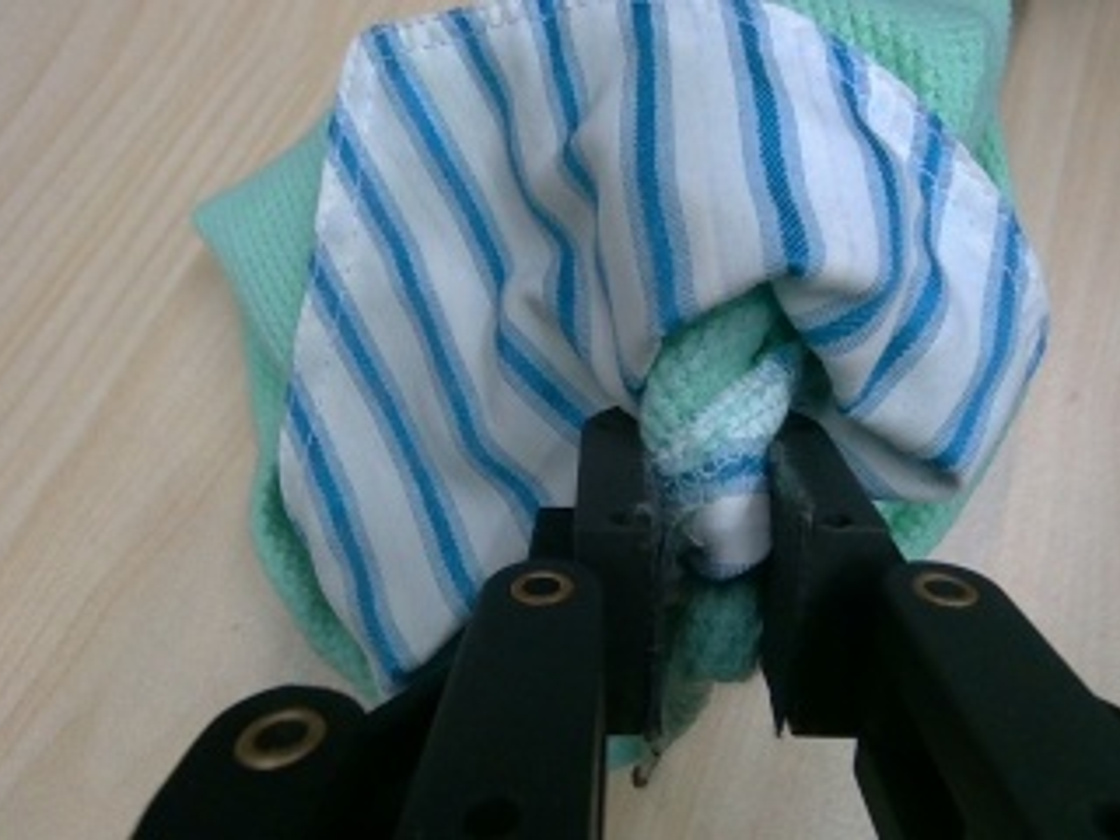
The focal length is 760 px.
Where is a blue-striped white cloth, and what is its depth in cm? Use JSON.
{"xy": [575, 250], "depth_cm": 9.9}
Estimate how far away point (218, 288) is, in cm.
16.8
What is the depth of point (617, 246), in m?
0.088
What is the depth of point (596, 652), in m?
0.062
